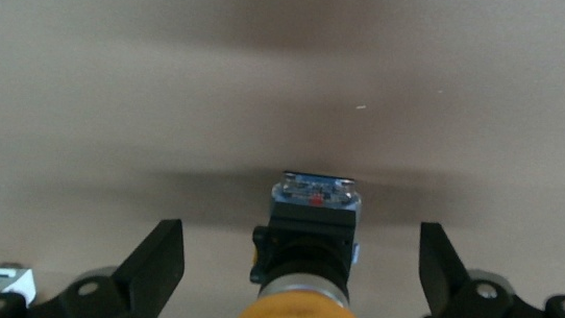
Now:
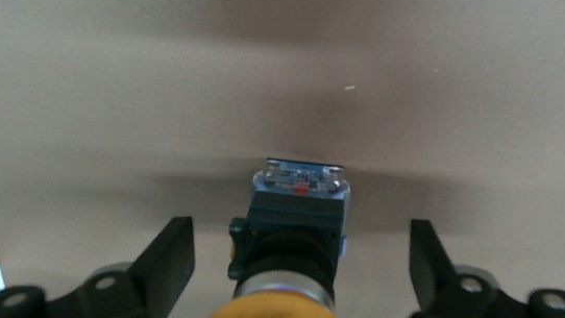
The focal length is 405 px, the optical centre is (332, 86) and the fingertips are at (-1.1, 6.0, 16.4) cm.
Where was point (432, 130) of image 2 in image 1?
[436, 138]
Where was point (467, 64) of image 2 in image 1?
[468, 75]
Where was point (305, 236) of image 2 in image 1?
[321, 243]
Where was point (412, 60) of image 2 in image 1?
[417, 73]
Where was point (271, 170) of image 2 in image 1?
[288, 182]
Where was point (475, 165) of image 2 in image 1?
[478, 170]
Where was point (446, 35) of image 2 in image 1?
[448, 49]
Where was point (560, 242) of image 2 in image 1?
[561, 239]
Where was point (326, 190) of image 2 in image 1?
[339, 201]
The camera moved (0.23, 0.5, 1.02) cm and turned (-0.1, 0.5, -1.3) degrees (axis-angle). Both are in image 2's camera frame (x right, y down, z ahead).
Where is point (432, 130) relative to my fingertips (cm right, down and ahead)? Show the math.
Same point in image 1: (436, 138)
Lens distortion: small
Without the rotation = (436, 138) rotated by (0.1, -0.5, 1.3) degrees = (431, 139)
Shift in y = 139 − 130 = 9 px, too small to triangulate
Depth ≈ 16.2 cm
Right of the camera = (x − centre x) × depth ÷ focal length = (432 − 332) × 16.2 ÷ 405 = 4.0 cm
Down from the camera = (y − centre y) × depth ÷ focal length = (130 − 86) × 16.2 ÷ 405 = 1.8 cm
From the fingertips = (right, down, depth) − fingertips = (4.0, 1.8, 16.2) − (-1.1, 6.0, 16.4) = (5.1, -4.2, -0.2) cm
Between the fingers? no
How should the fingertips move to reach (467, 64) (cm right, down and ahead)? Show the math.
Same point in image 1: (468, 75)
Lens distortion: small
Without the rotation = (468, 75) rotated by (0.1, -0.5, 1.3) degrees = (464, 77)
Shift in y = 77 − 64 = 13 px
Pixels from centre = 77 − 86 = -9 px
Depth = (focal length × move down − pixels from centre × move ahead) ÷ shift = (405 × 0.5 − (-9) × 1.02) ÷ 13 = (202.5 − (-9.18)) ÷ 13 = 211.68 ÷ 13 = 16.3 cm
Right of the camera = (x − centre x) × depth ÷ focal length = (467 − 332) × 16.3 ÷ 405 = 5.4 cm
Down from the camera = (y − centre y) × depth ÷ focal length = (64 − 86) × 16.3 ÷ 405 = -0.9 cm
From the fingertips = (right, down, depth) − fingertips = (5.4, -0.9, 16.3) − (-1.1, 6.0, 16.4) = (6.5, -6.9, -0.1) cm
Between the fingers? no
